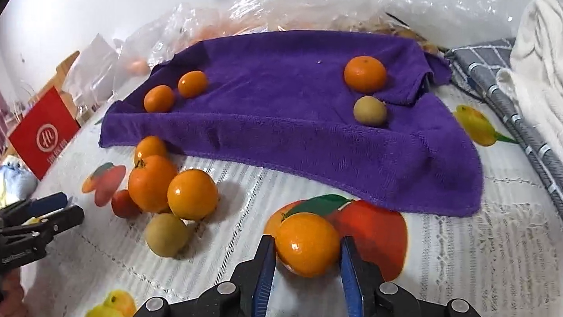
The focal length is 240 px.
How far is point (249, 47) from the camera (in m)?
0.304
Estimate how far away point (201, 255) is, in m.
0.132
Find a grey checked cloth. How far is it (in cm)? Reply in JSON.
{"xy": [475, 65], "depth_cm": 19.8}
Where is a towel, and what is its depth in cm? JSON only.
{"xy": [277, 102], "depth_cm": 21.8}
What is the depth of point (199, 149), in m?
0.181
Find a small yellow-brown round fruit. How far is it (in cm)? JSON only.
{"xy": [371, 111], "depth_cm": 17.2}
